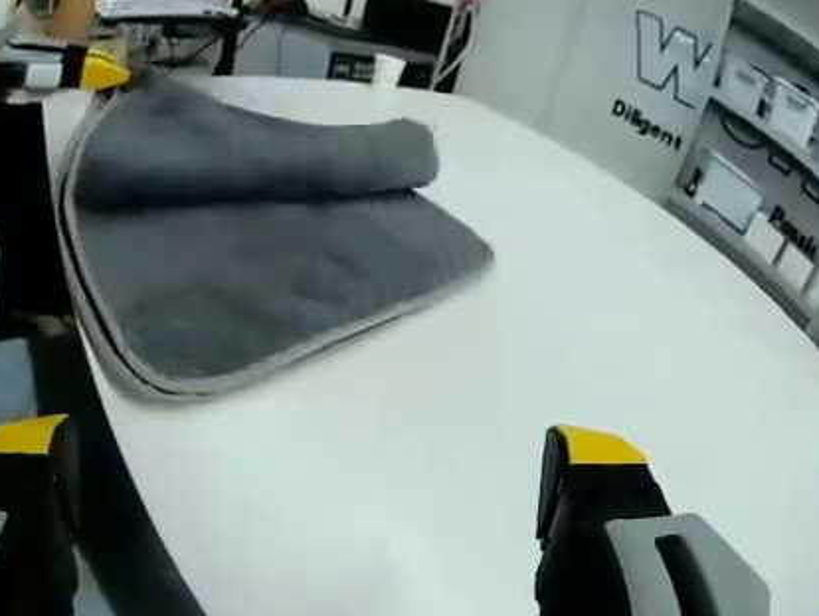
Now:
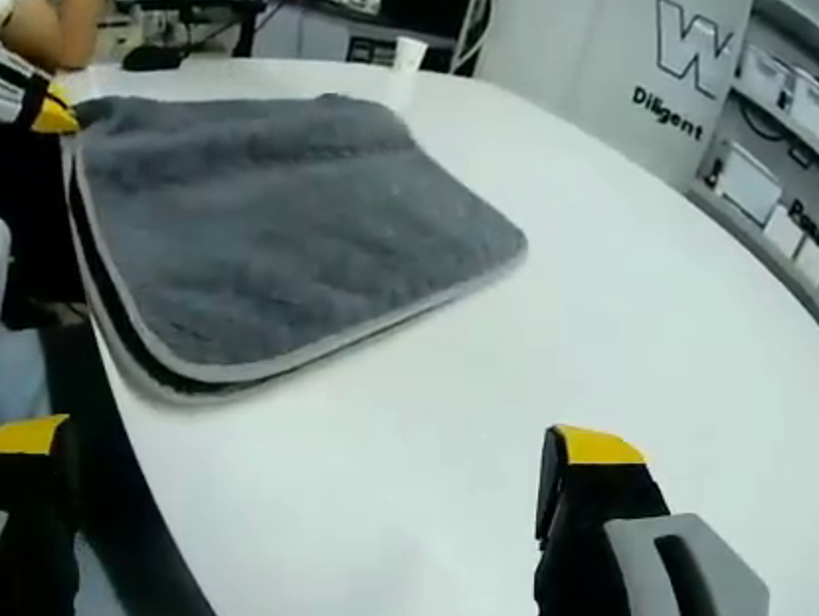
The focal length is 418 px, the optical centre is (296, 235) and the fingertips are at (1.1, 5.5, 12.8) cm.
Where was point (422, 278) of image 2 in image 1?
[389, 288]
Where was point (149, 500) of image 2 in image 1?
[136, 500]
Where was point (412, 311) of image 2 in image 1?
[379, 320]
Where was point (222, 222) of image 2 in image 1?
[200, 236]
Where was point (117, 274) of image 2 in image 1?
[101, 285]
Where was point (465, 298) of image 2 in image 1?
[433, 307]
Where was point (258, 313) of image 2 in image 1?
[233, 322]
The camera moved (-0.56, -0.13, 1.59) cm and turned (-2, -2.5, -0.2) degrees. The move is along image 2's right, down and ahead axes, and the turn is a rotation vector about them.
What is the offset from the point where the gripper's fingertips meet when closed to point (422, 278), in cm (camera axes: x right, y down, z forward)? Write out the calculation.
Same point in image 1: (389, 288)
Lens distortion: too large to triangulate
Depth by eye ≈ 26.5 cm
Right of the camera ≈ 8.3 cm
Down from the camera ≈ 2.8 cm
Offset = (right, down, depth) - fingertips = (8.3, 2.8, 26.5) - (1.1, 5.5, 12.8) = (7.2, -2.7, 13.7) cm
Would the fingertips close on that exact spot? no
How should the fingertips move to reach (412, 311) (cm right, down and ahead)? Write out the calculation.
Same point in image 1: (379, 320)
Lens distortion: too large to triangulate
Depth by eye ≈ 23.8 cm
Right of the camera ≈ 6.9 cm
Down from the camera ≈ 4.5 cm
Offset = (right, down, depth) - fingertips = (6.9, 4.5, 23.8) - (1.1, 5.5, 12.8) = (5.8, -1.0, 11.0) cm
Would the fingertips close on that exact spot? no
